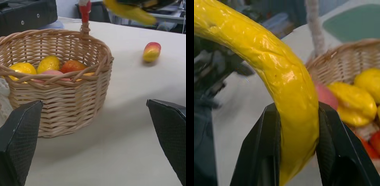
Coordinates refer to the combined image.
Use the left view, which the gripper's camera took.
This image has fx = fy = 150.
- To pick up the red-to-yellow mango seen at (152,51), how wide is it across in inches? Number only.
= 1.7
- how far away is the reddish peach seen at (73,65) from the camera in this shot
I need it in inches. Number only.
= 12.5
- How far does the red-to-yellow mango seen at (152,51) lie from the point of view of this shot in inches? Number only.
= 16.6
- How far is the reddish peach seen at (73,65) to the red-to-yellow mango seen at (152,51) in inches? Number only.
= 9.8
